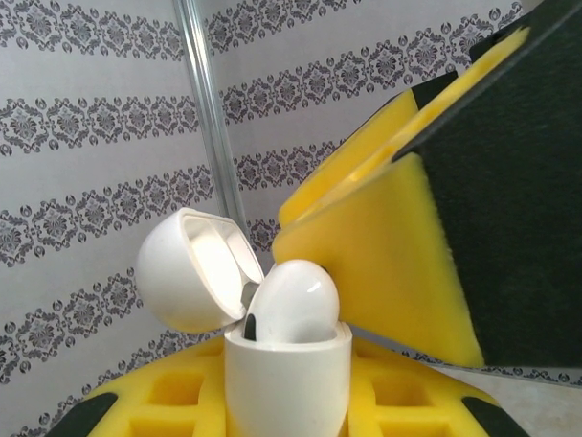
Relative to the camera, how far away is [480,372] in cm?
56.6

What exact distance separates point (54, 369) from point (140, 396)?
55.7cm

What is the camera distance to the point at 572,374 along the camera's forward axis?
56.3 cm

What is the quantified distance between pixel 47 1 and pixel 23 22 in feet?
0.172

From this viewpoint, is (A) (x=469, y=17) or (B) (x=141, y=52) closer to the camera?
(A) (x=469, y=17)

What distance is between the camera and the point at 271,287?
0.063 metres

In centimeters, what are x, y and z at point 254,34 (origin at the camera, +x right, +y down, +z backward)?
(-6.6, -33.1, -67.2)

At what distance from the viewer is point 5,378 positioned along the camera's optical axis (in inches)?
17.77

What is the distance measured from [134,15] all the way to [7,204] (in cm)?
37.9

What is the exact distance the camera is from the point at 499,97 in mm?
49

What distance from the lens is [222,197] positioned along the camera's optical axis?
2.574 ft

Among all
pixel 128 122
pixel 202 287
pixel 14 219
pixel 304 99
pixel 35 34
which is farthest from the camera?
pixel 304 99

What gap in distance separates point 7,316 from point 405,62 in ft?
2.105

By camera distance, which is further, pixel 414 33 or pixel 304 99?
pixel 304 99

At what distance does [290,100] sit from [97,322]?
0.481m

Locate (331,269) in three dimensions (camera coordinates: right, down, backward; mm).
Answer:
(7, 9, -66)

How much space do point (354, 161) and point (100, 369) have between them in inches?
22.90

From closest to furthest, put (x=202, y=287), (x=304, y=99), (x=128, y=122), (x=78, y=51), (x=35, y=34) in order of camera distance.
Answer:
(x=202, y=287), (x=35, y=34), (x=78, y=51), (x=128, y=122), (x=304, y=99)

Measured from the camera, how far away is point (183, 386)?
0.224ft

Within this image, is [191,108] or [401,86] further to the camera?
[191,108]

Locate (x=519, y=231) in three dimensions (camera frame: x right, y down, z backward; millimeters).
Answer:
(31, 2, -52)

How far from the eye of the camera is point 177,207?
2.282 ft

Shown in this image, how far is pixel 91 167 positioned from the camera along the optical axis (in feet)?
1.828
